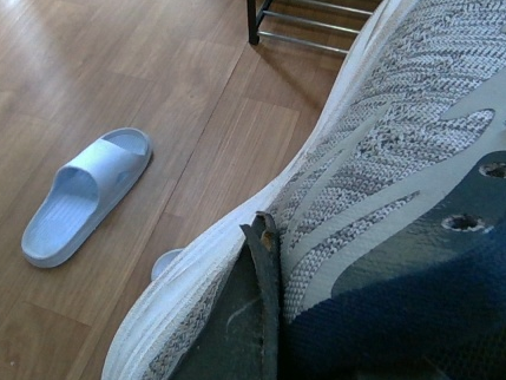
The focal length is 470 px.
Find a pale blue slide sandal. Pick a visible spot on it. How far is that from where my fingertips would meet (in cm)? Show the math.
Where the fingertips would meet: at (278, 226), depth: about 10.2 cm
Pale blue slide sandal: at (93, 182), depth: about 70.6 cm
Ahead = object depth - fingertip depth = 70.6 - 10.2 = 60.4 cm
Right of the fingertips: about -22.3 cm
Down from the fingertips: about 6.1 cm
Straight-line distance = sqrt(ahead^2 + right^2 + down^2) = sqrt(60.4^2 + (-22.3)^2 + 6.1^2) = 64.7 cm
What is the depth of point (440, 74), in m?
0.10
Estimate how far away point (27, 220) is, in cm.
70.1
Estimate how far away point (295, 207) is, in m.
0.09
